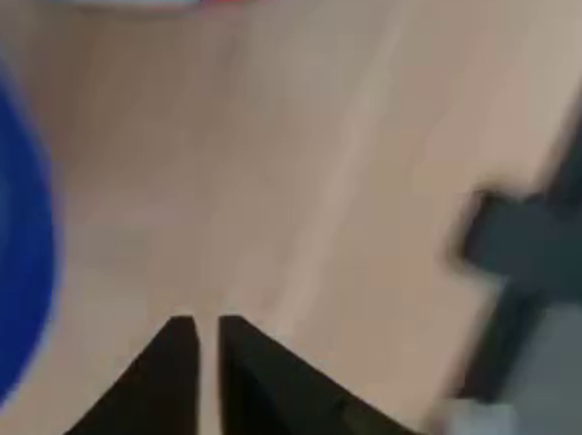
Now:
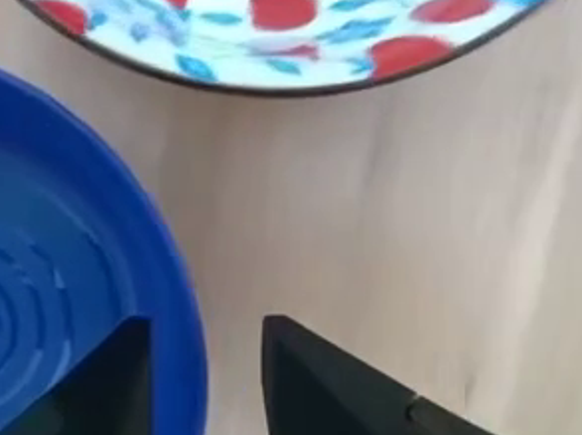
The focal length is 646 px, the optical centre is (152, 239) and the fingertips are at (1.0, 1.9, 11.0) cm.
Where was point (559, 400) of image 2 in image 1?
[357, 263]
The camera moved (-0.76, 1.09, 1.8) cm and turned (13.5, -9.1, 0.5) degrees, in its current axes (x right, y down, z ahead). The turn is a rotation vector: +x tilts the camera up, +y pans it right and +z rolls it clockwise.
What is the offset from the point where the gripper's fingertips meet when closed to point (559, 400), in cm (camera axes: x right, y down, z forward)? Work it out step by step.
Same point in image 1: (357, 263)
Lens distortion: small
Without the rotation = (357, 263) rotated by (-13.5, 9.1, -0.5) degrees = (489, 425)
Shift in x = 489 - 559 = -70 px
Pixels from centre = 489 - 152 = 337 px
Depth = (focal length * move right - pixels from centre * move ahead) / shift = (646 * (-0.76) - 337 * 1.8) / (-70) = (-490.96 - 606.6) / (-70) = -1097.56 / (-70) = 15.7 cm
Right of the camera = (x - centre x) * depth / focal length = (559 - 152) * 15.7 / 646 = 9.9 cm
Down from the camera = (y - centre y) * depth / focal length = (400 - 239) * 15.7 / 646 = 3.9 cm
Offset = (right, down, depth) - fingertips = (9.9, 3.9, 15.7) - (1.0, 1.9, 11.0) = (8.9, 2.0, 4.7) cm
Between the fingers? no
